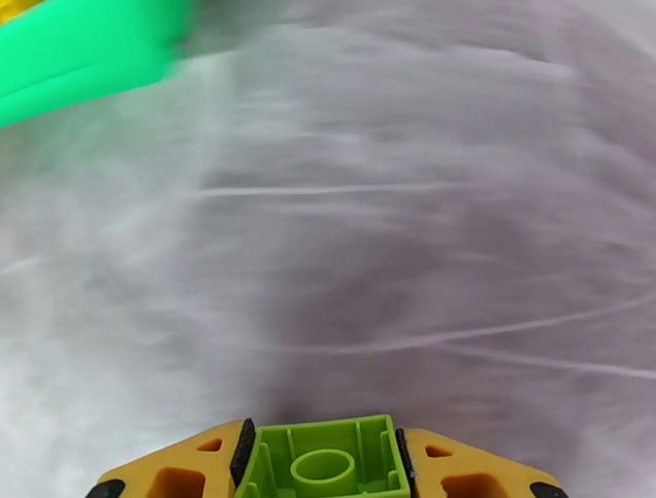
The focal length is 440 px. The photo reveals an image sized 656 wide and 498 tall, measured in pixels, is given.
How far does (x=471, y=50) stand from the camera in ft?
0.324

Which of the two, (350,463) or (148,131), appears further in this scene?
(148,131)

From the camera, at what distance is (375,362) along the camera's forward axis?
102 mm

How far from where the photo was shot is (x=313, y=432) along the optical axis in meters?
0.087

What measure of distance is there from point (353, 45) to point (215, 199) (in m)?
0.054

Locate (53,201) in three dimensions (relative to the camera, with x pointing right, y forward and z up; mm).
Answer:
(-90, 121, 15)

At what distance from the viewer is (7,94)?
85mm

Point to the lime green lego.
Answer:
(324, 491)

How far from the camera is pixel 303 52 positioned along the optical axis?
107 millimetres

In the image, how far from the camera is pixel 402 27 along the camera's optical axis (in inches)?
4.02

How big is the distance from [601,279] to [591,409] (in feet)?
0.113

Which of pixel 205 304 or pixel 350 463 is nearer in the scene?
pixel 350 463

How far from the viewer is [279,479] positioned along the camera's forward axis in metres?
0.084

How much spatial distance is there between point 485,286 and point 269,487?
65mm

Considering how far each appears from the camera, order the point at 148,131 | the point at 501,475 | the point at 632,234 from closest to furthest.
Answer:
the point at 501,475 → the point at 632,234 → the point at 148,131

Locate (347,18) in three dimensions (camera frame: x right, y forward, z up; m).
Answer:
(0.005, 0.105, 0.062)

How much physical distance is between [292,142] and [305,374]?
0.189ft

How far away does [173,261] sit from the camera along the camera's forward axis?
112 mm
